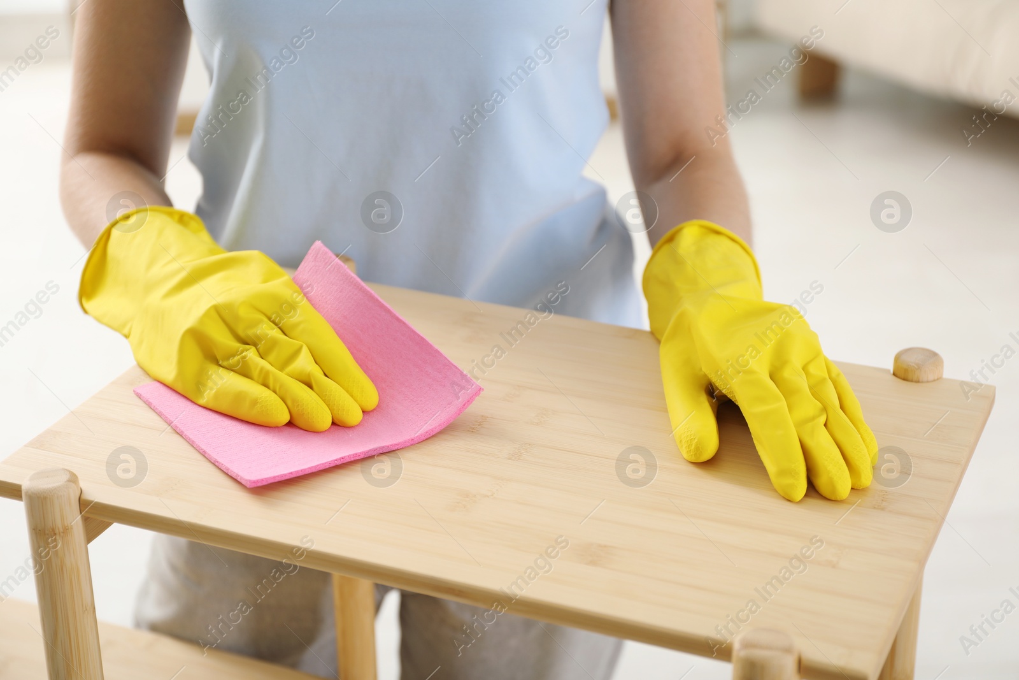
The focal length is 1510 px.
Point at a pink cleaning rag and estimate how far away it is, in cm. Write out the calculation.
Position in the image: (373, 348)
Edges: (193, 443), (437, 348)
Span in the image = sqrt((437 - 193)**2 + (443 - 348)**2) = 262 px
Actual span ~ 17.0 cm
Depth = focal length * actual span / span in the image = 1510 * 17.0 / 262 = 98.0 cm
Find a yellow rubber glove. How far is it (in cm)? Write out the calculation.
Position in the image: (221, 323)
Edges: (95, 244), (360, 415)
Span in the image = sqrt((360 - 95)**2 + (415 - 244)**2) = 315 px
Actual span ~ 21.1 cm
Depth = focal length * actual span / span in the image = 1510 * 21.1 / 315 = 101.1 cm
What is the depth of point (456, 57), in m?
1.16
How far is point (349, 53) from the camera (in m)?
1.16
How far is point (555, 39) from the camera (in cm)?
118.9
